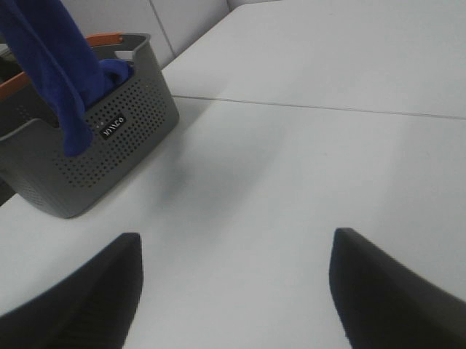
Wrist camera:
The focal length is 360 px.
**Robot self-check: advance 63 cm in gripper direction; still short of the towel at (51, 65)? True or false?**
False.

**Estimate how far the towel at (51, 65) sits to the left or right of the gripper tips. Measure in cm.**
19.6 cm left, approximately.

